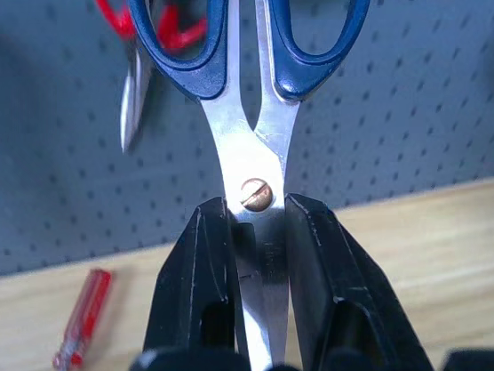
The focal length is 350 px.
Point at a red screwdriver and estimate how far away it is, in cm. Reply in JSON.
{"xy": [82, 318], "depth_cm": 28.8}
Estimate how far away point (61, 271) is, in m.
0.346
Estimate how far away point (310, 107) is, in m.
0.288
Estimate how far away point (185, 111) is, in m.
0.271
